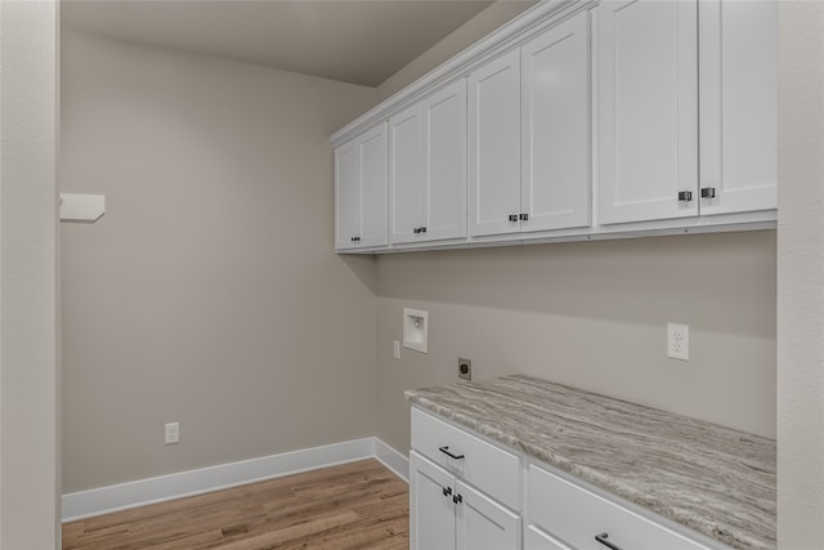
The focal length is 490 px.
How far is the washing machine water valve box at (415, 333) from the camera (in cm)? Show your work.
Edge pixels: (415, 308), (415, 350)
Physical size ≈ 27.0 cm
Size in the image = 350 − 308 = 42 px
Depth = focal length × physical size ÷ size in the image = 490 × 27.0 ÷ 42 = 315.0 cm
